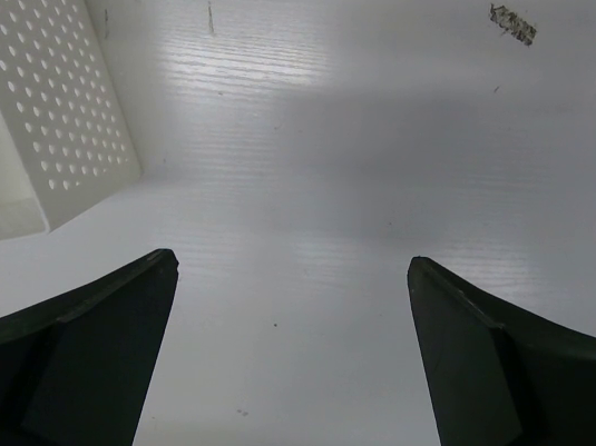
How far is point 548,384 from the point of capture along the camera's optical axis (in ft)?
0.20

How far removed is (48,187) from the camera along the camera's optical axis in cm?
20.4

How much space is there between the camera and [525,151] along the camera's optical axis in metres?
0.27

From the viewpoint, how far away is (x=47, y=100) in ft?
0.70

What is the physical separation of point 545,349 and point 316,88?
223 millimetres

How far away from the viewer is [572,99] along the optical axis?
0.830 ft

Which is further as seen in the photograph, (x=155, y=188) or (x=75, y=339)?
(x=155, y=188)

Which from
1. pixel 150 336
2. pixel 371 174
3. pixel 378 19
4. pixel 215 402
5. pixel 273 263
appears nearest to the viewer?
pixel 150 336

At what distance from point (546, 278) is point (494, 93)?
133 mm

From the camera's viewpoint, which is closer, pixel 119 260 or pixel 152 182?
pixel 152 182

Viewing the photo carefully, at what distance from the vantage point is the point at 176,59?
265 millimetres

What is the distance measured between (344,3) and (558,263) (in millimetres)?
218

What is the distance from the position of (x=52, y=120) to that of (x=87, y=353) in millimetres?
162

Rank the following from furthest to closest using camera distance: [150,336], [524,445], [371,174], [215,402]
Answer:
[215,402] > [371,174] > [150,336] > [524,445]

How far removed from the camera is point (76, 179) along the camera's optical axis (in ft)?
0.74

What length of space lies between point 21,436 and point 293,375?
28.4 centimetres

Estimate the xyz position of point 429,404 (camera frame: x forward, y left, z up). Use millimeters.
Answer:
(341, -103, -142)

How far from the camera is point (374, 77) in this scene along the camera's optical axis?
0.26 m

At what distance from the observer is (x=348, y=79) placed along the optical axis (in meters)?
0.26

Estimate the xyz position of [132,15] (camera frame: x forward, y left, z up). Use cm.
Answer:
(25.8, 9.9, 12.4)

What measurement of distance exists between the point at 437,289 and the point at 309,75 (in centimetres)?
18.4

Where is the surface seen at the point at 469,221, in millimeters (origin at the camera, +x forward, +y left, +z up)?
(286, -113, 1)

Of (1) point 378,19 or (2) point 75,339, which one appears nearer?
(2) point 75,339
